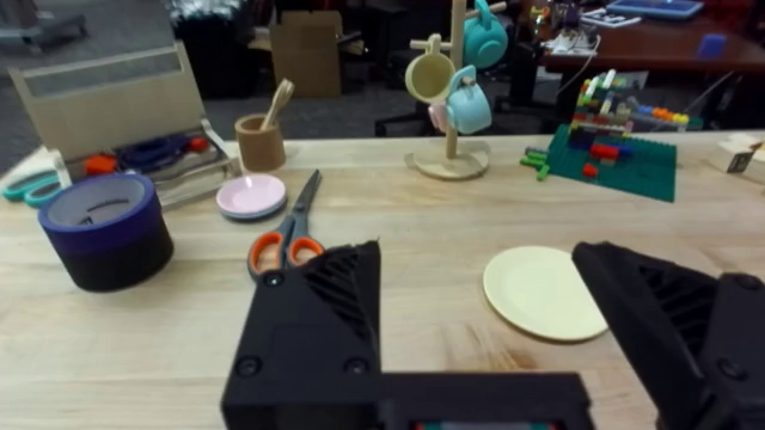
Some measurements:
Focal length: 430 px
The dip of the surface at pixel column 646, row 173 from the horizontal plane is 1 degree.
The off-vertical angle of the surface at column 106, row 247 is 0 degrees.
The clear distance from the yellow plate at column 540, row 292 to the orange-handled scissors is 16.2 centimeters.
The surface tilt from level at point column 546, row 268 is 1 degree.
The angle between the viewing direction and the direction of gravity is 54 degrees.
